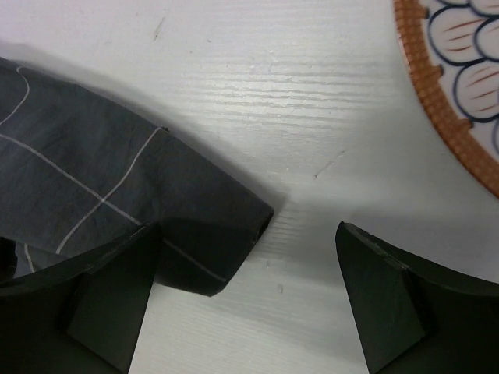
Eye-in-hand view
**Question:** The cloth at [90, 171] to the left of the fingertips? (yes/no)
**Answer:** yes

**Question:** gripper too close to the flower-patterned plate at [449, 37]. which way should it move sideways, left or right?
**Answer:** left

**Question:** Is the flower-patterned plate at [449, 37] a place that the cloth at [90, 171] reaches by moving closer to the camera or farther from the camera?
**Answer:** closer

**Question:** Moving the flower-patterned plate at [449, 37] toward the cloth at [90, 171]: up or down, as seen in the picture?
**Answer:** down

